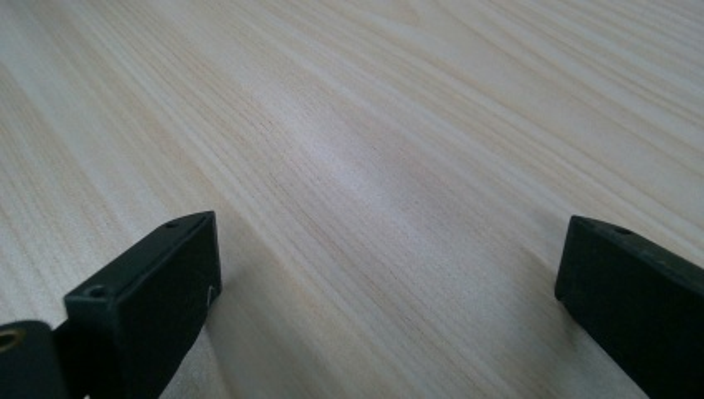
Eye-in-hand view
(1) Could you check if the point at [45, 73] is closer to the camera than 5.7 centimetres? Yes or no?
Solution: no
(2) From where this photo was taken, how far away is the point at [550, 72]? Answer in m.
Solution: 0.135 metres.
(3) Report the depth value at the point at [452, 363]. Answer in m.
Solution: Its depth is about 0.089 metres.
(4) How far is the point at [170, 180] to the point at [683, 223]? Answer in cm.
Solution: It's about 15.6 centimetres.
